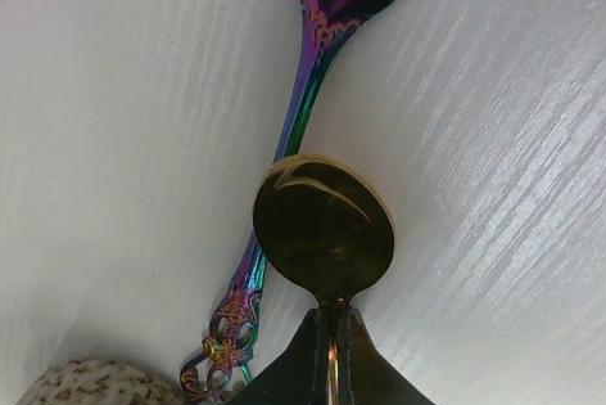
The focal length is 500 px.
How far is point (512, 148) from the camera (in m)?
0.113
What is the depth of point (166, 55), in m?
0.111
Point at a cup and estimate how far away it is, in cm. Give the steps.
Position in the image: (95, 385)
Edge pixels: (31, 384), (169, 382)
Span in the image = sqrt((169 - 31)**2 + (384 - 382)**2) = 138 px
True span ~ 4.5 cm
Depth = focal length * true span / span in the image = 500 * 4.5 / 138 = 16.3 cm
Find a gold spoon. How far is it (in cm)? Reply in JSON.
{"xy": [322, 230], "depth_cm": 12.5}
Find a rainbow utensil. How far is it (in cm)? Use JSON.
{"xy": [301, 103], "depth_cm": 11.3}
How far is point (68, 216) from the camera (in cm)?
14.0
